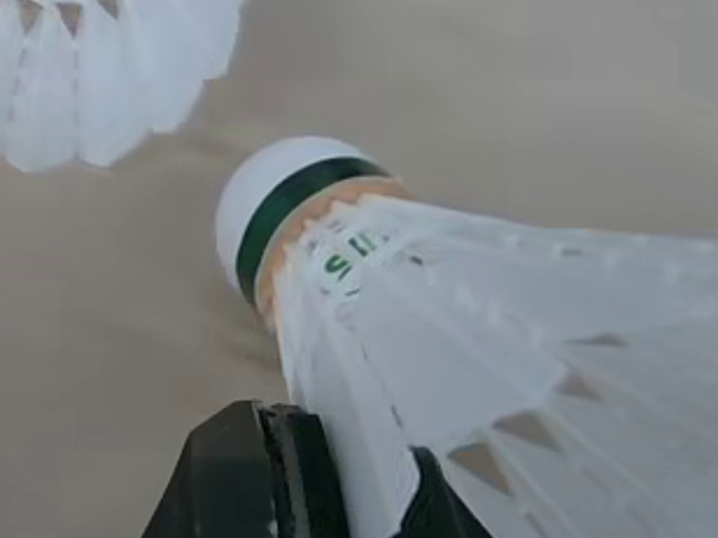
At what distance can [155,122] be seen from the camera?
13.8 centimetres

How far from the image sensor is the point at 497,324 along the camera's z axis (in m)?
0.111

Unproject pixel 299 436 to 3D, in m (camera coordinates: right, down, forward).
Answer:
(-0.005, 0.014, 0.077)

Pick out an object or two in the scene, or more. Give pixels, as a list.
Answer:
- shuttlecock (583, 362)

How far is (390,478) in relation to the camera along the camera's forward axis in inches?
2.85

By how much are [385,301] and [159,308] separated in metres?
0.034

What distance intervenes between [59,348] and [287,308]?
0.102 ft

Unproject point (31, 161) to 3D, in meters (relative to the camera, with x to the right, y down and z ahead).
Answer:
(-0.049, -0.016, 0.132)

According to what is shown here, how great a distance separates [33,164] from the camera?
13.2 cm

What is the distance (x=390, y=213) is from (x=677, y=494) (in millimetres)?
49

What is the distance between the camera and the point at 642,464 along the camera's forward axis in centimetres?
11.6

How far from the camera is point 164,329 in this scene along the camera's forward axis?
4.73 inches

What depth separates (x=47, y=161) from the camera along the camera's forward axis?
13.2 centimetres

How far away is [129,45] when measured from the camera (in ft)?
0.472

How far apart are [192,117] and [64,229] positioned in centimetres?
3.0
